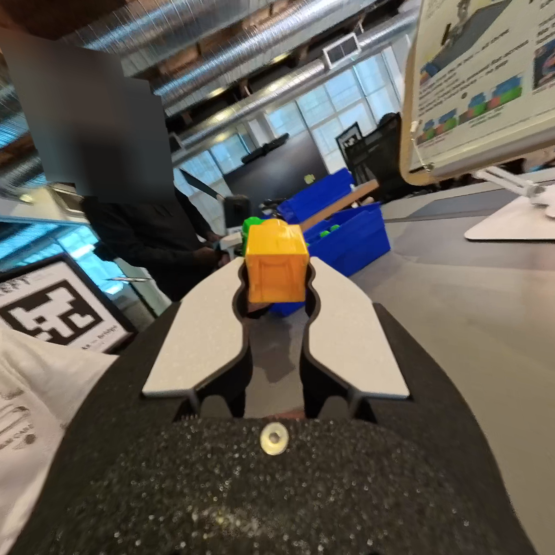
Which object, the table at x=450, y=300 or the orange block at x=276, y=266, has more distance to the camera?
table

Which object, the spot at x=178, y=416 or the spot at x=425, y=237, has more distance to the camera?
spot at x=425, y=237

Which object, the spot at x=277, y=135 or the spot at x=63, y=215, has more distance to the camera?
spot at x=277, y=135

Which object, the spot at x=439, y=412 or the spot at x=253, y=229, has more distance to the camera?
spot at x=253, y=229

Give the 3D distance separating the spot at x=439, y=412 and the spot at x=277, y=135. I need it in inches.
220.0

distance camera the spot at x=320, y=392
I need it in inches.
2.8

